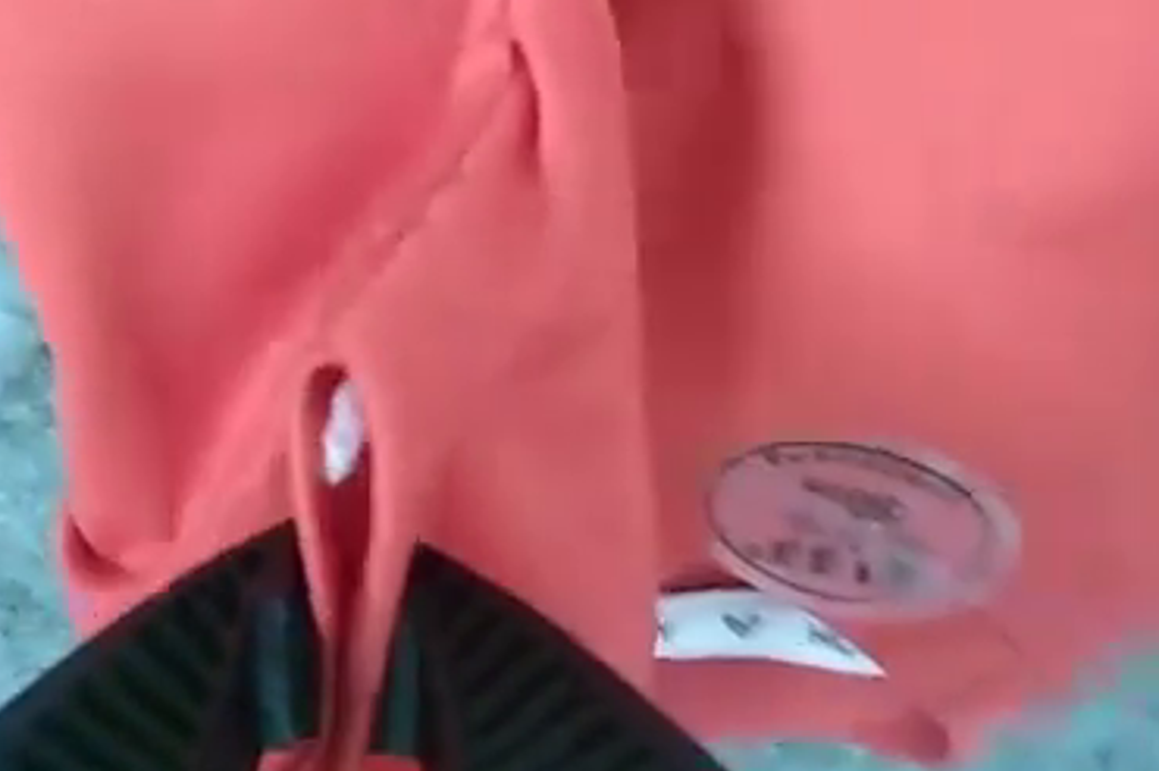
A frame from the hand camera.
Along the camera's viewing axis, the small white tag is 18.9 centimetres out.
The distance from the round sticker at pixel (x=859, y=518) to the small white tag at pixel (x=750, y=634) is 2.2 centimetres.
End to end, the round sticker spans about 3.8 centimetres.
